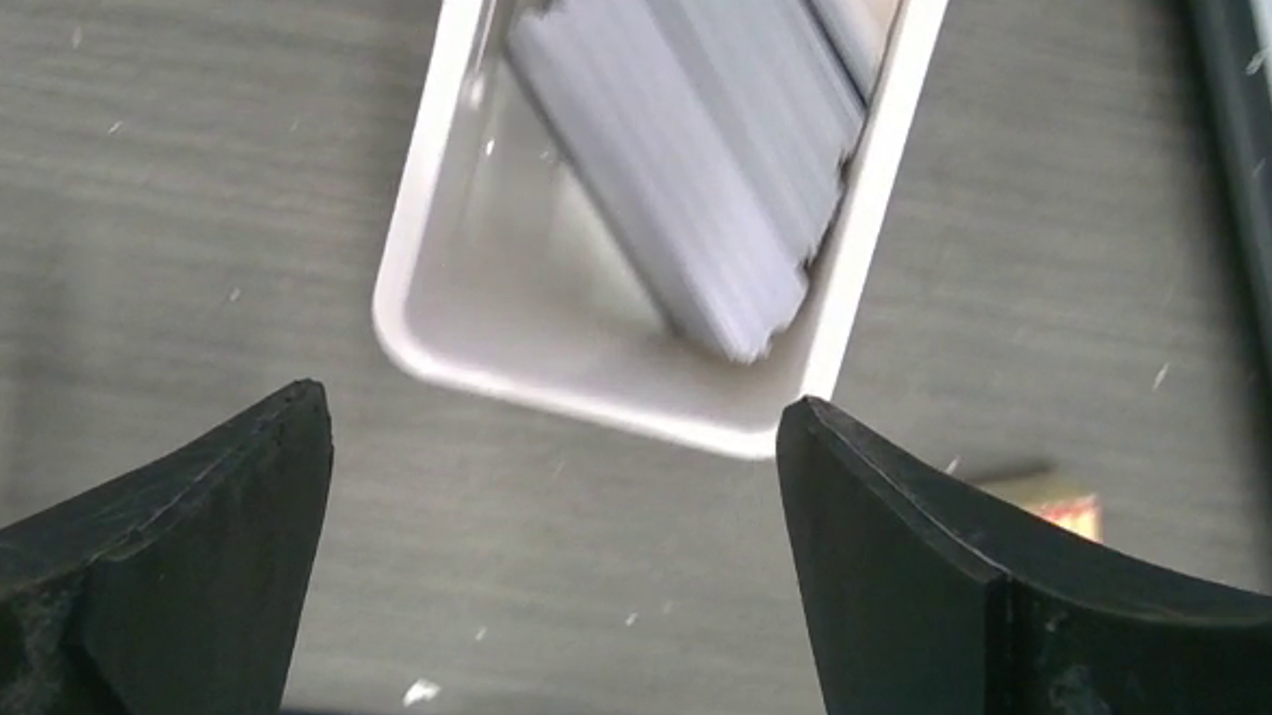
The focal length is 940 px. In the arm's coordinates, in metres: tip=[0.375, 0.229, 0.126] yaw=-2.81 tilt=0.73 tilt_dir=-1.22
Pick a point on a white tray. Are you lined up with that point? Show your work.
White tray: pixel (516, 321)
Where the gripper would land if lowered vertically: (566, 308)
Error right in the picture ≈ -0.012 m
Error up in the picture ≈ -0.001 m
Picture right, in the arm's axes = (cos(yaw), sin(yaw)) = (cos(-2.81), sin(-2.81)) = (-0.946, -0.326)
Picture up, in the arm's axes = (-sin(yaw), cos(yaw)) = (0.326, -0.946)
Move = error right × picture right + error up × picture up = -0.012 × (-0.946, -0.326) + (-0.001) × (0.326, -0.946) = (0.011, 0.005) m
New position = tip + move = (0.375, 0.229) + (0.011, 0.005) = (0.386, 0.234) m
Length of the move = √(0.011² + 0.005²) = 0.012 m
Lined up (within 0.02 m)? 0.012 < 0.02, so yes
